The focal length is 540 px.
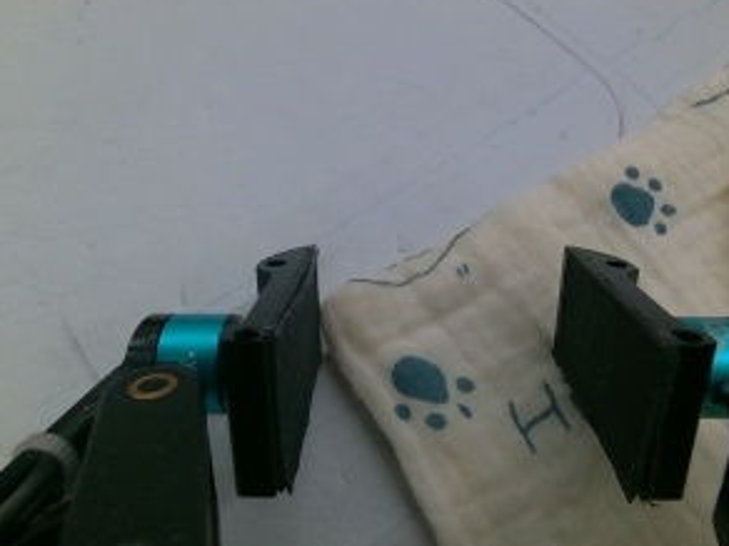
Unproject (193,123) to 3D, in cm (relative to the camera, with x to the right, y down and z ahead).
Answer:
(-4.4, -3.9, 14.2)

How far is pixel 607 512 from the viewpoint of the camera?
79mm

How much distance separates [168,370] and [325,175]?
74mm

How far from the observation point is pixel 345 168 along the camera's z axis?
133mm

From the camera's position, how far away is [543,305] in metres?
0.098

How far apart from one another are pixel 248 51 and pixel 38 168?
63 millimetres

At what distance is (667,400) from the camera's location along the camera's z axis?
0.064m

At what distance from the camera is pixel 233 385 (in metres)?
0.070

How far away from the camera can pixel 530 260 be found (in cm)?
10.3

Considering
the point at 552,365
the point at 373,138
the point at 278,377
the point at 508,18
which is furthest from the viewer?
the point at 508,18

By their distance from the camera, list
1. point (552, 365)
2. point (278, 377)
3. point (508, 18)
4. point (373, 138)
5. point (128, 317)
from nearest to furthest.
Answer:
1. point (278, 377)
2. point (552, 365)
3. point (128, 317)
4. point (373, 138)
5. point (508, 18)

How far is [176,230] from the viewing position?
0.413 ft

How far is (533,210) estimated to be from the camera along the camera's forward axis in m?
0.121

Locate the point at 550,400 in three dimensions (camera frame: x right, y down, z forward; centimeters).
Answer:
(3.1, 2.1, 8.9)

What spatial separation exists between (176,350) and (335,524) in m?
0.044

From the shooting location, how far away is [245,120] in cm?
14.1

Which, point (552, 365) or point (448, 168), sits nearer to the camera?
point (552, 365)

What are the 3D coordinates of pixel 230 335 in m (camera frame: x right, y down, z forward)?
(-0.017, 0.008, 0.070)

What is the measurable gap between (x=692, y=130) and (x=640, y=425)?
97mm

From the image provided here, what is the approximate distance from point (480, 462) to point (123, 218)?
9.6 centimetres

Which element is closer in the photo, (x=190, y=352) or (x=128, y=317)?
(x=190, y=352)

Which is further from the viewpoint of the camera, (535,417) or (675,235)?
(675,235)

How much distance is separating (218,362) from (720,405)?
0.067 metres
